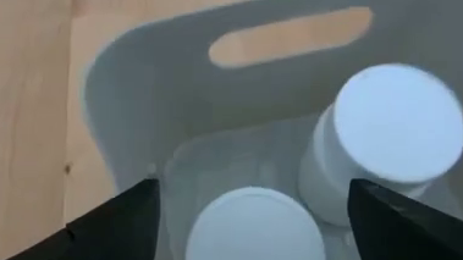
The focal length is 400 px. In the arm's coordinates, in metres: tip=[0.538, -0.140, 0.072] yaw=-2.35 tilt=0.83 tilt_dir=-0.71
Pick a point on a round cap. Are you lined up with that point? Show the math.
Round cap: pixel (401, 130)
Spot straight below the gripper: (252, 193)
Offset right in the picture ≈ 0.043 m
Offset up in the picture ≈ 0.017 m
Picture right, in the arm's axes = (cos(yaw), sin(yaw)) = (cos(-2.35), sin(-2.35)) = (-0.703, -0.711)
Picture up, in the arm's axes = (-sin(yaw), cos(yaw)) = (0.711, -0.703)
Move = offset right * picture right + offset up * picture up = 0.043 * (-0.703, -0.711) + 0.017 * (0.711, -0.703) = (-0.018, -0.043) m
Goal = tip + move = (0.538, -0.140) + (-0.018, -0.043) = (0.520, -0.183) m
Distance to move = sqrt((-0.018)^2 + (-0.043)^2) = 0.047 m
Lined up (within 0.02 m)? 0.047 >= 0.02, so no
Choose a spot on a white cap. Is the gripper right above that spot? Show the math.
White cap: pixel (254, 252)
Spot straight below the gripper: (252, 193)
Offset right in the picture ≈ -0.001 m
Offset up in the picture ≈ -0.016 m
Picture right, in the arm's axes = (cos(yaw), sin(yaw)) = (cos(-2.35), sin(-2.35)) = (-0.703, -0.711)
Picture up, in the arm's axes = (-sin(yaw), cos(yaw)) = (0.711, -0.703)
Move = offset right * picture right + offset up * picture up = -0.001 * (-0.703, -0.711) + (-0.016) * (0.711, -0.703) = (-0.011, 0.012) m
Goal = tip + move = (0.538, -0.140) + (-0.011, 0.012) = (0.527, -0.128) m
Distance to move = sqrt((-0.011)^2 + 0.012^2) = 0.016 m
Lined up (within 0.02 m)? 0.016 < 0.02, so yes
